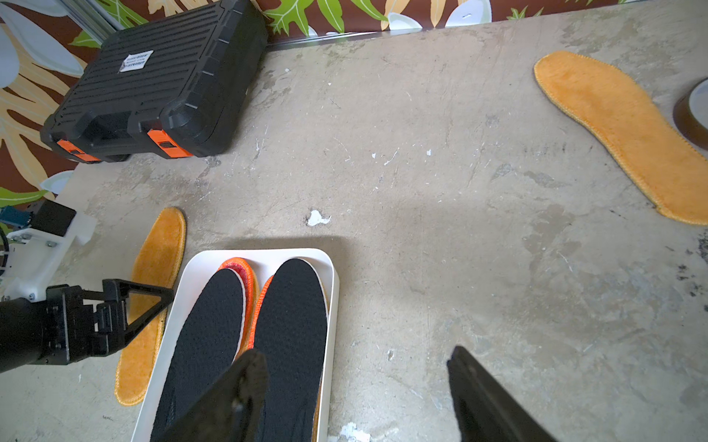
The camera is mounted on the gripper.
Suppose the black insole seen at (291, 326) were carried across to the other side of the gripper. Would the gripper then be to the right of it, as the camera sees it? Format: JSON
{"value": "no"}
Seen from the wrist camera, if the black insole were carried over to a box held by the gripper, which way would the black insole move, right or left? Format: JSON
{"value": "right"}
